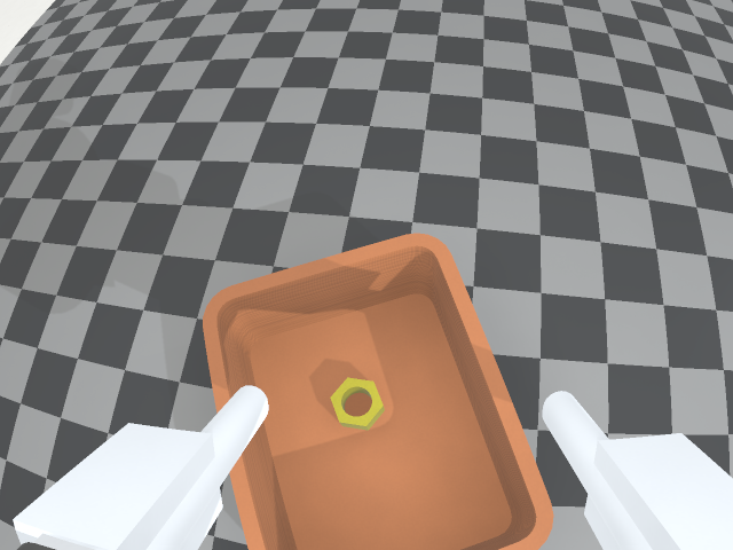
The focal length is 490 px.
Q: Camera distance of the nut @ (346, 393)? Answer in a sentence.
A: The camera is separated from the nut @ (346, 393) by 16.9 centimetres.
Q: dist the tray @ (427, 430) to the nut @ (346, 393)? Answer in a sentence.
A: Measured in 3D, the distance from the tray @ (427, 430) to the nut @ (346, 393) is 3.1 centimetres.
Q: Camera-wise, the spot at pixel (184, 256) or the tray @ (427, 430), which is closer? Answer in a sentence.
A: Between the spot at pixel (184, 256) and the tray @ (427, 430), the lens is nearest to the tray @ (427, 430).
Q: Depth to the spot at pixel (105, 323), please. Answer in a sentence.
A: The z-distance from the camera to the spot at pixel (105, 323) is 20.0 centimetres.
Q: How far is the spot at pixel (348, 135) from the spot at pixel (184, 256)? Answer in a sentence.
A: The direct distance between the spot at pixel (348, 135) and the spot at pixel (184, 256) works out to 9.7 centimetres.
